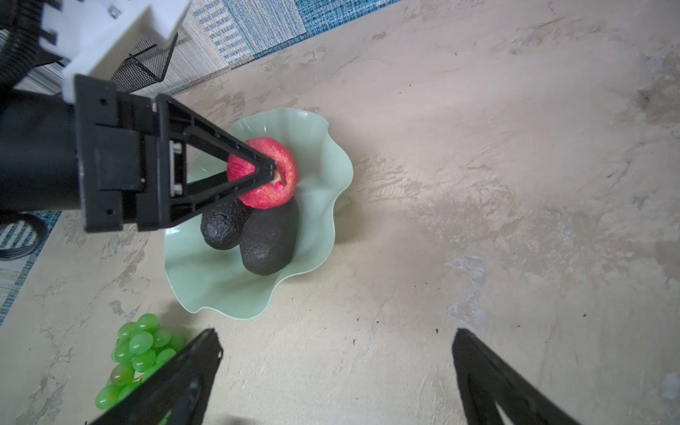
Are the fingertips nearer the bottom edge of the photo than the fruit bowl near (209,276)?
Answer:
yes
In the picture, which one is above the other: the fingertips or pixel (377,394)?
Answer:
the fingertips
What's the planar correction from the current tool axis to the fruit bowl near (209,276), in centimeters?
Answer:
left by 13.5 cm, down by 9.0 cm
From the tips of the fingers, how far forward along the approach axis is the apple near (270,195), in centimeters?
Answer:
14.2 cm
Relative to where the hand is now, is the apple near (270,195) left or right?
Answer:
left
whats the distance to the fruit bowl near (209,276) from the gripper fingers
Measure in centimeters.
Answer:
21.5 cm
